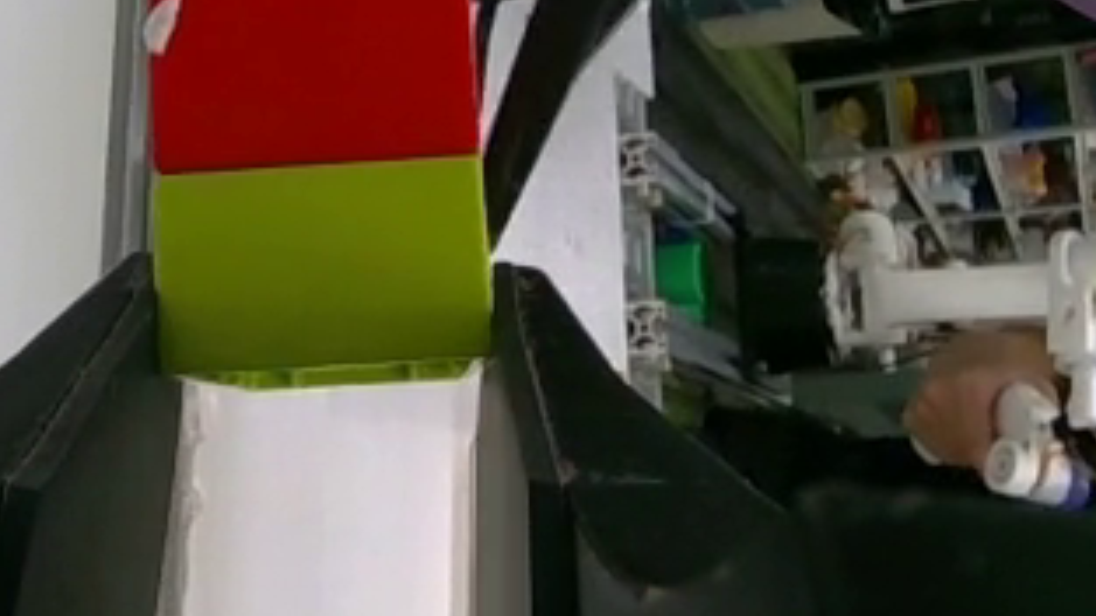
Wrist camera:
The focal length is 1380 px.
**Question:** What sign is the lime green brick at <299, 274>'s horizontal offset from centre if leftward counts as positive, positive or negative?
**Answer:** positive

**Question:** Does the red lego at <313, 64> come before or after the image centre in a left-to-right scan?
**Answer:** before

